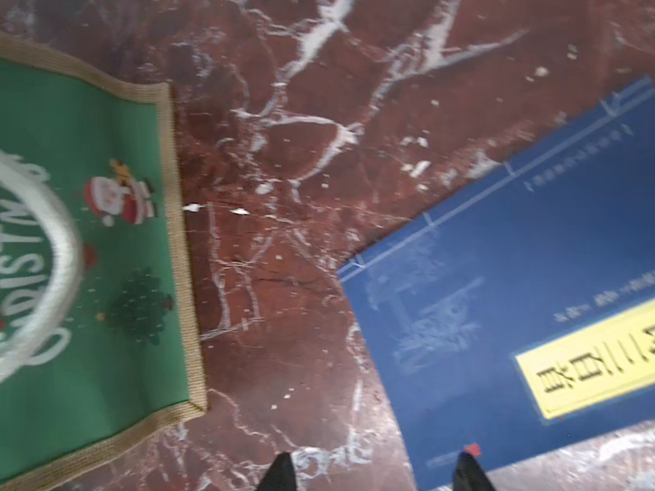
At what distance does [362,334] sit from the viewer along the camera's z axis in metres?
0.24

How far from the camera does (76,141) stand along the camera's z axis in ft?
0.93

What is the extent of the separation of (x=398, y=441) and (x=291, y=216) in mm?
155

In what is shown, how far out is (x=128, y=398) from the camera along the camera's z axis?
0.29 m

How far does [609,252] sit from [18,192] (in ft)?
0.98

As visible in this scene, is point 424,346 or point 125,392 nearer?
point 424,346

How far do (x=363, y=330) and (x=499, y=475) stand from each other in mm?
109

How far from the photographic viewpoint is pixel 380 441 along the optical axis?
250mm

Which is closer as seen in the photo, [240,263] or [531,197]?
[531,197]

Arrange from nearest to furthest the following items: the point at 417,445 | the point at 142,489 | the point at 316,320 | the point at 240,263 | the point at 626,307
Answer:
the point at 626,307 → the point at 417,445 → the point at 316,320 → the point at 240,263 → the point at 142,489

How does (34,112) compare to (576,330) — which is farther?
(34,112)

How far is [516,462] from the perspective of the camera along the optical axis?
0.623 ft

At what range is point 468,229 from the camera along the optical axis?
0.682 ft

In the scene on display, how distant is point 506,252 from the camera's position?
197 millimetres

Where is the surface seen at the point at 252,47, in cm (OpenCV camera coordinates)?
(-5.2, -13.4, 29.4)

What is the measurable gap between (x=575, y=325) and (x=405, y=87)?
0.506 feet

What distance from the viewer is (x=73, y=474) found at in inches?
10.06

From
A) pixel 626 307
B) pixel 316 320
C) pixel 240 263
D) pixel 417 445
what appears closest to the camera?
pixel 626 307

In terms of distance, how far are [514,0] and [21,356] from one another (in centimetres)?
29.8

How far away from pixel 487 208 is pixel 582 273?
0.180 feet

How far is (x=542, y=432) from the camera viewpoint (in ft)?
0.61

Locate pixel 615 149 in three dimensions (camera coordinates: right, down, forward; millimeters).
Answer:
(135, -42, 170)

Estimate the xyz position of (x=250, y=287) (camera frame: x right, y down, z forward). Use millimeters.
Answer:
(-56, 30, 303)
